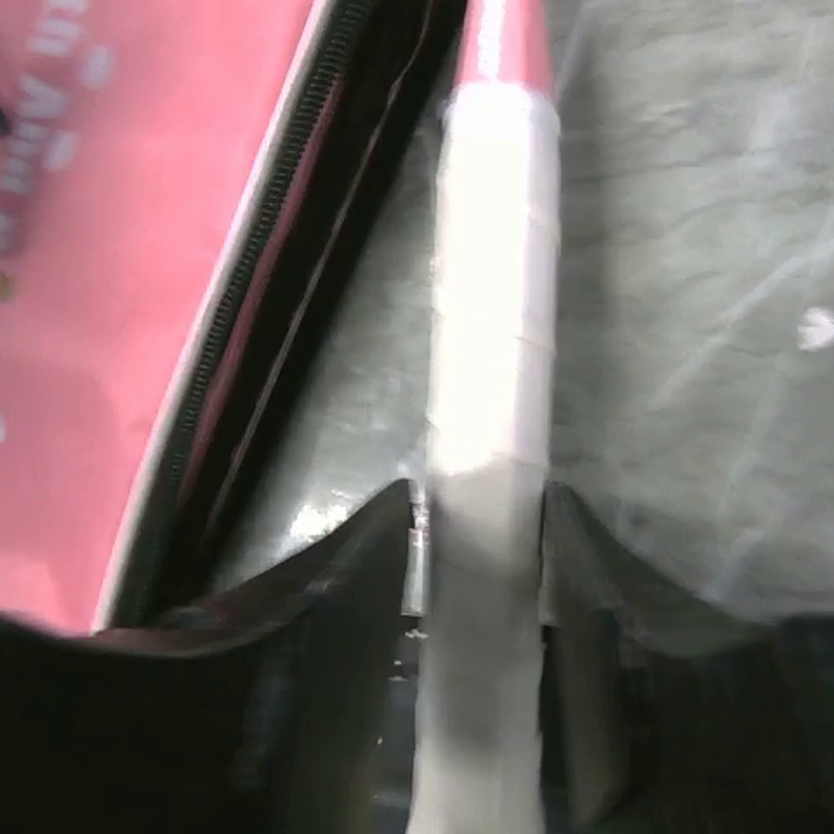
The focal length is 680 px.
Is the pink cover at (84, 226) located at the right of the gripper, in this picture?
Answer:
no
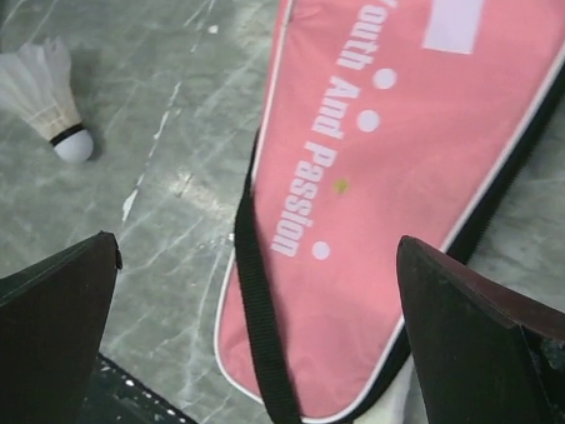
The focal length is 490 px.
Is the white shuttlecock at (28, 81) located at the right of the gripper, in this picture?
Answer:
no
